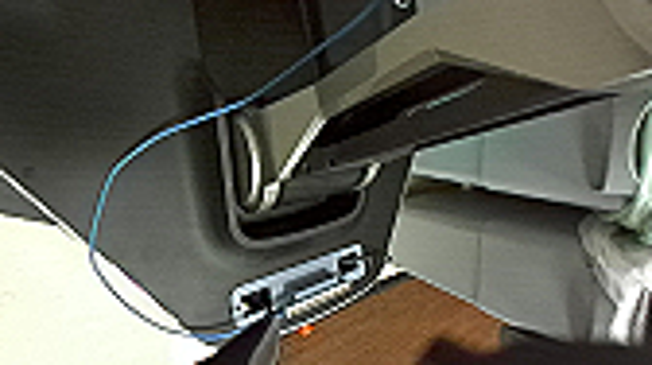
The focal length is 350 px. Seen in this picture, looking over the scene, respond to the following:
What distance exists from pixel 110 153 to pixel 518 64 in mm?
378

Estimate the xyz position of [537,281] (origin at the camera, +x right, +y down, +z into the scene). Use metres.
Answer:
(0.429, 0.201, 0.715)

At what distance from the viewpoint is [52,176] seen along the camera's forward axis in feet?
1.125

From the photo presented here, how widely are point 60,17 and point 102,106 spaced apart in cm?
9.3

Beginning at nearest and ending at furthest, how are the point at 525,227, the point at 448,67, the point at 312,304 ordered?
the point at 448,67 < the point at 312,304 < the point at 525,227

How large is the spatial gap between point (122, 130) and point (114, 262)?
139 mm

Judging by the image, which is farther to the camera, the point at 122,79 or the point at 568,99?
the point at 122,79

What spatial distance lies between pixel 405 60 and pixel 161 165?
30.1cm

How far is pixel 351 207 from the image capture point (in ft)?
1.751

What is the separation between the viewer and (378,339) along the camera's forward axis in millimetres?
1134

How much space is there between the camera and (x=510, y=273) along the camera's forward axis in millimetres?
762

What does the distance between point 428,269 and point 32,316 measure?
845 mm

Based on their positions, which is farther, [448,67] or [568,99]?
[448,67]

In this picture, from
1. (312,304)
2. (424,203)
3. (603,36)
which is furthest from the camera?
(424,203)

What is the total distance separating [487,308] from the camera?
81.6 centimetres

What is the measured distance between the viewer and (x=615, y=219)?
619 mm

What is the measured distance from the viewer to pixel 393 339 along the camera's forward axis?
3.860 feet

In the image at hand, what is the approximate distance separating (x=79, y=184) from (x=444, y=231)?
771 mm

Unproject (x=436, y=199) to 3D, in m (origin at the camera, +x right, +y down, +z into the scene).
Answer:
(0.303, 0.048, 0.968)

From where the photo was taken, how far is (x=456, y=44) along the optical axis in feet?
0.565

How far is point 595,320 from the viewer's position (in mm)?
612

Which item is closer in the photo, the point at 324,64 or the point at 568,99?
the point at 568,99

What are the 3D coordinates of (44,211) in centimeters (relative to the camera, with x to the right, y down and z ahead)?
(-27.4, 2.8, 34.2)
